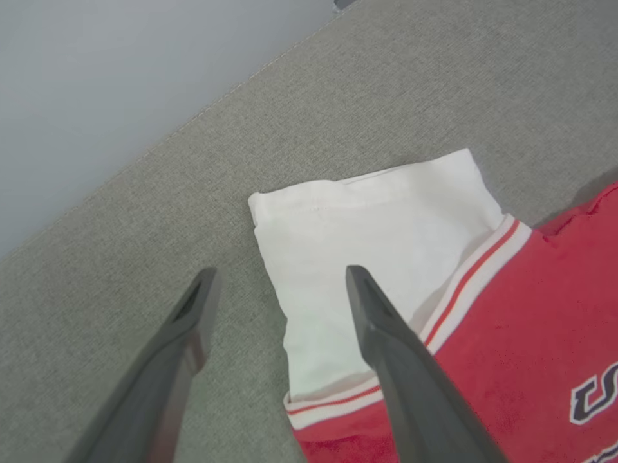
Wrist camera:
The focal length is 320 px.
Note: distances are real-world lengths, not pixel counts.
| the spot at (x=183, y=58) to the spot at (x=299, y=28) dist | 0.170 metres. |
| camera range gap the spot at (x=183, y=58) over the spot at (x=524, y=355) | 0.151 metres. |
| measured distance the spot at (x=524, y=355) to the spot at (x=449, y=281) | 0.059 metres. |
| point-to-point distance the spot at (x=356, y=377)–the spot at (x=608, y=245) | 0.183 metres. |
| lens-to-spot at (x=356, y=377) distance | 0.166 metres. |
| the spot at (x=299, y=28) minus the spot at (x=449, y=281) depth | 0.224 metres. |
